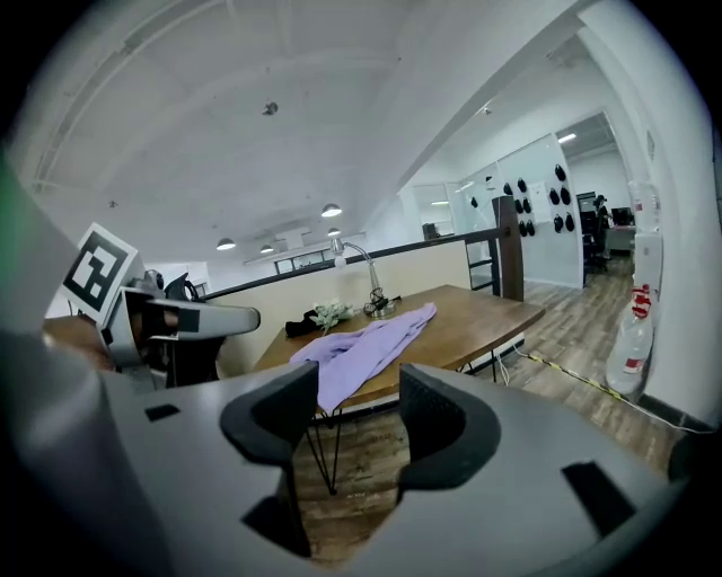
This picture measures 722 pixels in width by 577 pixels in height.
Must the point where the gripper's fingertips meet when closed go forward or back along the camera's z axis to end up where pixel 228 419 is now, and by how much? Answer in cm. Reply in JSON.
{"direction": "back", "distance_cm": 7.3}

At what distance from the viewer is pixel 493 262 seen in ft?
3.736

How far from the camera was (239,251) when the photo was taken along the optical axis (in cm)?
486.0

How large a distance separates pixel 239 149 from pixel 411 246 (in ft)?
11.369

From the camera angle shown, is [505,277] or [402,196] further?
[402,196]

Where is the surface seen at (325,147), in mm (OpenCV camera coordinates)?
(-709, -2760, 2896)

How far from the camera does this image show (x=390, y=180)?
2.914 m

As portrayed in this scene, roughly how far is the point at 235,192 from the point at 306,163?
1812mm

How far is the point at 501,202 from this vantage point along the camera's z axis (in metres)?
1.098

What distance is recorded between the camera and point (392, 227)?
4.235 m

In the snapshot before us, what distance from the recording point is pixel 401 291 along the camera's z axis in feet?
3.123

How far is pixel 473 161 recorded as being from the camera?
9.192ft

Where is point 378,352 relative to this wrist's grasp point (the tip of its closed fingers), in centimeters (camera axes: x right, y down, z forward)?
(5.5, 13.3, 32.5)

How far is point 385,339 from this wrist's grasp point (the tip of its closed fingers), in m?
0.393

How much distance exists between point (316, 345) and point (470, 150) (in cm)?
443.1

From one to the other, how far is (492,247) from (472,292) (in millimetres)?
695

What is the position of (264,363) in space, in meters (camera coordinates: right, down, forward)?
(-0.340, 0.289, 0.525)

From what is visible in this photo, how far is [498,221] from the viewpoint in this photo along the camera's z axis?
1.183m

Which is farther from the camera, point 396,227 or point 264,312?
point 396,227

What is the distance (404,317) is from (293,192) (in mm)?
4683

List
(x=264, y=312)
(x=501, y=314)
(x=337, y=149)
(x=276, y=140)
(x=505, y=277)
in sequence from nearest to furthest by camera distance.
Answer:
(x=501, y=314), (x=264, y=312), (x=505, y=277), (x=276, y=140), (x=337, y=149)

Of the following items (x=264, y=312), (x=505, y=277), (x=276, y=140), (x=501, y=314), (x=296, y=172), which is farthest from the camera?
(x=296, y=172)

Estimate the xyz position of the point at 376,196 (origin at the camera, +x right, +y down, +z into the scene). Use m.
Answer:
(0.389, -2.098, 3.893)

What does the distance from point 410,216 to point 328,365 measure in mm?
3616

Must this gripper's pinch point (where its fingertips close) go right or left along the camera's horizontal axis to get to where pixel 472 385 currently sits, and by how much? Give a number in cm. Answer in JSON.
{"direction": "right", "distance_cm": 5.5}

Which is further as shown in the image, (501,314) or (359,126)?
(359,126)

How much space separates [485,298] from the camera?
2.096ft
